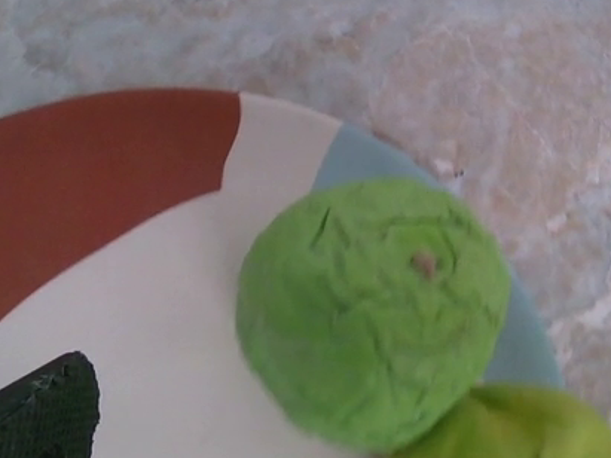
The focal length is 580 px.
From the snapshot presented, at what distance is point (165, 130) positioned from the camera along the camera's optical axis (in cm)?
18.5

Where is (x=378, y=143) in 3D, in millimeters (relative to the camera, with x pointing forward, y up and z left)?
(202, 30, -26)

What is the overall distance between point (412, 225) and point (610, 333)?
5.31 inches

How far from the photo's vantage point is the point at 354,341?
5.04 inches

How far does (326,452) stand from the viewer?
0.186 m

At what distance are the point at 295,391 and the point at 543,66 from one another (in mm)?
178

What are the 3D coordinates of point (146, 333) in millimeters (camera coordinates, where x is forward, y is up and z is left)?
(178, -30, 46)

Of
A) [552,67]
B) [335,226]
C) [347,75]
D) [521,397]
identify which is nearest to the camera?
[335,226]

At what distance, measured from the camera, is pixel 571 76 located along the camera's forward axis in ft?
0.787

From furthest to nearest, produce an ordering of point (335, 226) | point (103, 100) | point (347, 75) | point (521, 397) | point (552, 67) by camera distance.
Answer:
point (552, 67)
point (347, 75)
point (103, 100)
point (521, 397)
point (335, 226)

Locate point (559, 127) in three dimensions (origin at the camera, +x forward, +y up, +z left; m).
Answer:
(0.234, 0.043, -0.107)

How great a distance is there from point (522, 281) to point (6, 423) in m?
0.183

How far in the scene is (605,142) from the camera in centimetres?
23.9

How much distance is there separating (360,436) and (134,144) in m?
0.107

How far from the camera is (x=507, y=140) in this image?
226 mm

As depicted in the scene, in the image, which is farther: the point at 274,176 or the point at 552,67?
the point at 552,67

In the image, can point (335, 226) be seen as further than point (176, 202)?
No

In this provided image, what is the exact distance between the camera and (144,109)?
0.602 feet

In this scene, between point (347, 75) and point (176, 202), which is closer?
point (176, 202)

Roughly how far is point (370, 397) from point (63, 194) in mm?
107

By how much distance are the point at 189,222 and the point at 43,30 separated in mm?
76

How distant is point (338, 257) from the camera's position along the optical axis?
0.433 feet

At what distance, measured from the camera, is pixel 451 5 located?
22.9 cm
